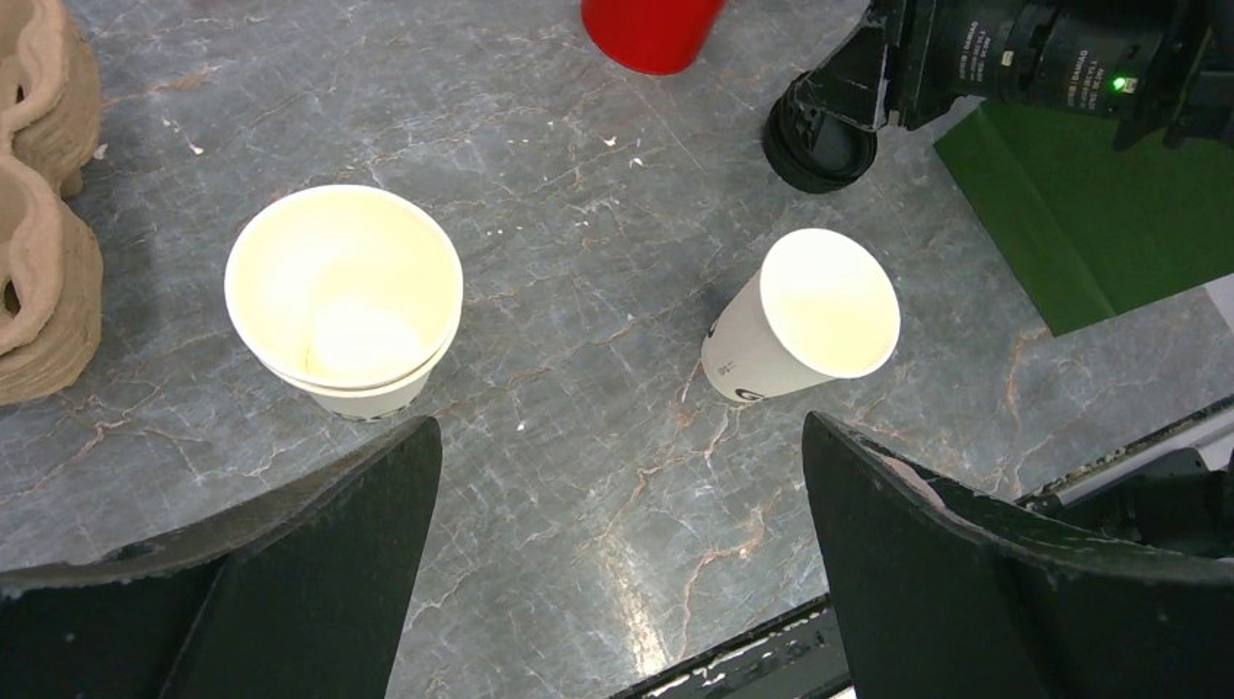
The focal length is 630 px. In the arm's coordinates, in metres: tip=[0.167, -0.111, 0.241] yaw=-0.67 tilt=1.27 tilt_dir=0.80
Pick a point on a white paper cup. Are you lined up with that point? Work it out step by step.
White paper cup: at (803, 331)
Where the gripper would land if it went straight down: (499, 526)
Error right in the picture ~ 0.146 m
Error up in the picture ~ 0.096 m
Picture right, in the arm's axes = (cos(yaw), sin(yaw)) = (cos(-0.67), sin(-0.67)) = (0.784, -0.621)
Picture up, in the arm's axes = (-sin(yaw), cos(yaw)) = (0.621, 0.784)
Move = error right * picture right + error up * picture up = 0.146 * (0.784, -0.621) + 0.096 * (0.621, 0.784) = (0.174, -0.015) m
New position = tip + move = (0.167, -0.111) + (0.174, -0.015) = (0.341, -0.126) m
Distance to move = sqrt(0.174**2 + (-0.015)**2) = 0.175 m
Lined up (within 0.02 m)? 0.175 >= 0.02, so no
